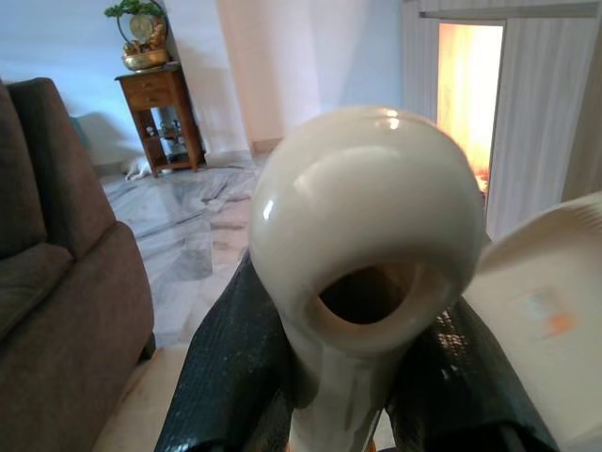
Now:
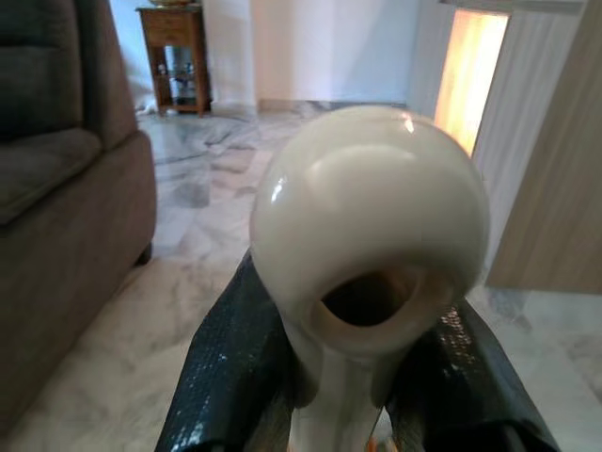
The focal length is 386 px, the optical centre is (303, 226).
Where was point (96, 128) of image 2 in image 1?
[63, 237]
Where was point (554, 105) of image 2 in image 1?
[582, 122]
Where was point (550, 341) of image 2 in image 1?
out of view
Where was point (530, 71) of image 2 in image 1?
[542, 83]
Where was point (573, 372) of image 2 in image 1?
out of view
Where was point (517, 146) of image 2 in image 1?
[543, 168]
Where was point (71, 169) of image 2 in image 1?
[35, 295]
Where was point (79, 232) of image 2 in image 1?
[55, 364]
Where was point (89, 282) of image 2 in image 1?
[77, 416]
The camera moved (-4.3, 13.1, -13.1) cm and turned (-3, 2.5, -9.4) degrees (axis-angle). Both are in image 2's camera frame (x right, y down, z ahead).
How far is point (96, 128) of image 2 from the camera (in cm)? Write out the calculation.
Match in image 1: (63, 237)
Lens distortion: small
Corrected for the turn = (63, 237) rotated by (3, -2.5, 9.4) degrees = (42, 175)
Disparity in x = 42 - 96 = -54 px
Pixels from centre = 42 - 303 = -261 px
Depth = (focal length * move right - pixels from centre * move ahead) / disparity = (386 * (-4.3) - (-261) * (-13.1)) / (-54) = (-1659.8 - 3419.1) / (-54) = -5078.9 / (-54) = 94.1 cm
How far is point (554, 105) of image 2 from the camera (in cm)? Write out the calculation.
Match in image 1: (582, 122)
Lens distortion: small
Corrected for the turn = (582, 122) rotated by (3, -2.5, 9.4) degrees = (575, 149)
Disparity in y = 149 - 105 = 44 px
Pixels from centre = 149 - 226 = -77 px
Depth = (focal length * move down - pixels from centre * move ahead) / disparity = (386 * 13.1 - (-77) * (-13.1)) / 44 = (5056.6 - 1008.7) / 44 = 4047.9 / 44 = 92.0 cm
